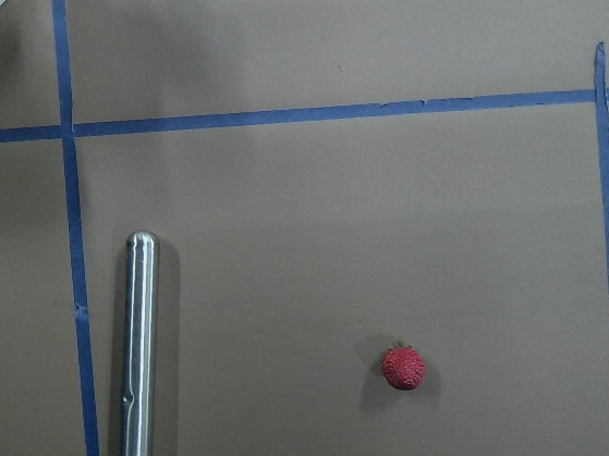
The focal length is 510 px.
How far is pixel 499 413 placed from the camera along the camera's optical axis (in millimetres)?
384

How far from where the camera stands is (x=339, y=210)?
37.8cm

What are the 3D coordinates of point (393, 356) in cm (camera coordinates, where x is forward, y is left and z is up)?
(36.3, -6.4, -9.2)

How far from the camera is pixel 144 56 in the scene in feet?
1.217

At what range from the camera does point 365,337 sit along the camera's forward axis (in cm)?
38.0

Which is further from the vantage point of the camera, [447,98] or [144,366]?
[447,98]

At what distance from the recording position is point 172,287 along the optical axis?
37.3cm

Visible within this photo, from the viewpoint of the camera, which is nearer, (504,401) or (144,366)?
(144,366)

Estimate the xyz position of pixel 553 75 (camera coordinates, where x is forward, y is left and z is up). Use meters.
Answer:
(0.382, -0.186, 0.114)

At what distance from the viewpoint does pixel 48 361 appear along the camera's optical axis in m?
0.370

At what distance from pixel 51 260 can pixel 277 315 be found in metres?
0.172

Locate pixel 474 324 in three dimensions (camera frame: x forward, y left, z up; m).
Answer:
(0.383, -0.127, -0.072)

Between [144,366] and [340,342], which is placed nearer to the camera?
[144,366]

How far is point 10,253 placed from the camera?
0.369 m

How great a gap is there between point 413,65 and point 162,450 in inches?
13.44

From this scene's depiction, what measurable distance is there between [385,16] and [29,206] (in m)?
0.298

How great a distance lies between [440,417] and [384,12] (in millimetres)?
305

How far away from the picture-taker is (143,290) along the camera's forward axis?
1.166 feet

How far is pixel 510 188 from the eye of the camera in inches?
15.04

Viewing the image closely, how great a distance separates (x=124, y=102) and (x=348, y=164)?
0.172m

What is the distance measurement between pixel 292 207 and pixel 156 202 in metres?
0.101
